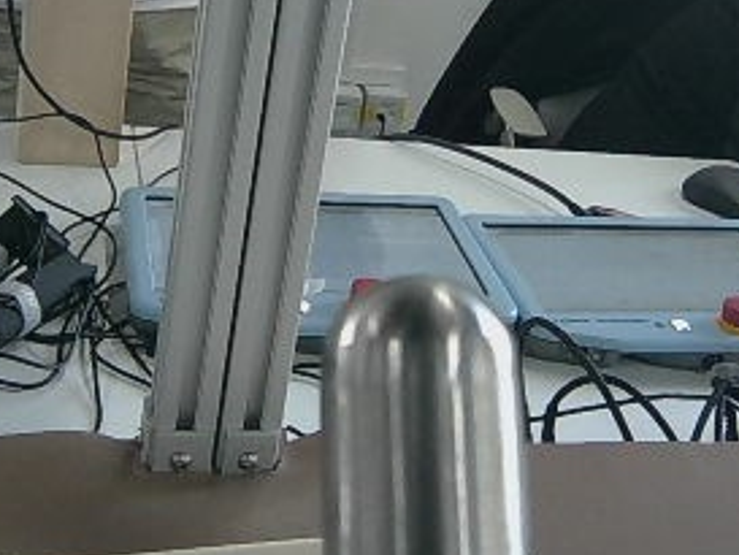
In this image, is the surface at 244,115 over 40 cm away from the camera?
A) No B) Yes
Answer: B
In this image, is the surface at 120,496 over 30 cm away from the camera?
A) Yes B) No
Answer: A
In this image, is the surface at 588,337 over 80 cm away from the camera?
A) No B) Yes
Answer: B
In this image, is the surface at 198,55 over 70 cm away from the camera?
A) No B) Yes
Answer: A
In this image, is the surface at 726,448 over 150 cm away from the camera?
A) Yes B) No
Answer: B
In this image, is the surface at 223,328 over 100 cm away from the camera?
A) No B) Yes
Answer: A
